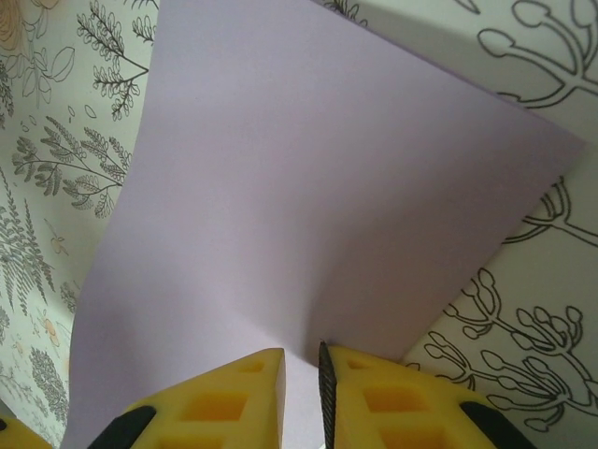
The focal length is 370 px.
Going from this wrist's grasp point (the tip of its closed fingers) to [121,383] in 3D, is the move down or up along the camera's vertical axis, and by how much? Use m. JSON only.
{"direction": "down", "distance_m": 0.039}

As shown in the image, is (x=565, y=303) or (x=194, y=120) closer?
(x=565, y=303)

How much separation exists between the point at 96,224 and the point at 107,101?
0.051m

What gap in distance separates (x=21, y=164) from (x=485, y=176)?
0.198 m

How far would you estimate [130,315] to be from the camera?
0.147 metres

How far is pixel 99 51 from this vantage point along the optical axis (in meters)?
0.113

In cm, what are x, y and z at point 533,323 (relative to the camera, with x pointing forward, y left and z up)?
(6.4, -4.1, -1.7)

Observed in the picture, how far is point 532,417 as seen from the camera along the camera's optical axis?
68 mm

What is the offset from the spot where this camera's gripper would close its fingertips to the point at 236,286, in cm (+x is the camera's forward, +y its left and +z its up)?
(1.2, 2.0, 1.8)

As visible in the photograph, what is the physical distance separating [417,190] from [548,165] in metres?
0.021

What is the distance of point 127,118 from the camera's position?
0.375 ft

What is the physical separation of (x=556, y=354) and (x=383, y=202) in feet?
0.132

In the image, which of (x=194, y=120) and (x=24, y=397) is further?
(x=24, y=397)

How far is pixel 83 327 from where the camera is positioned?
6.99 inches

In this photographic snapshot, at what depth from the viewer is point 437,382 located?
71 mm

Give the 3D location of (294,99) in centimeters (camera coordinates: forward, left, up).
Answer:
(7.8, 0.2, 2.7)

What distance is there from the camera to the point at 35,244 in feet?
0.616

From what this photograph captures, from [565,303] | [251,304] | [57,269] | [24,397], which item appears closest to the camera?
[565,303]

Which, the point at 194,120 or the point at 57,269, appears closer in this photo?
the point at 194,120

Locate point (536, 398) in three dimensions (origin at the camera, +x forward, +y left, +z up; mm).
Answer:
(67, -44, -32)

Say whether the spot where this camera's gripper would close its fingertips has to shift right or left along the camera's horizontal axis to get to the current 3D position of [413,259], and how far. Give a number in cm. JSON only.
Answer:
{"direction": "right", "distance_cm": 2.1}

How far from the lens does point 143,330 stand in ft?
0.472

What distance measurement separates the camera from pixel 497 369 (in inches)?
2.73

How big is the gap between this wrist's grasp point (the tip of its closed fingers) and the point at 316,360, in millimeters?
4

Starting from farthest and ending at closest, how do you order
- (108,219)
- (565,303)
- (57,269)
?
1. (57,269)
2. (108,219)
3. (565,303)

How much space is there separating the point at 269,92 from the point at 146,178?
2.26 inches

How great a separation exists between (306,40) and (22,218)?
0.189m
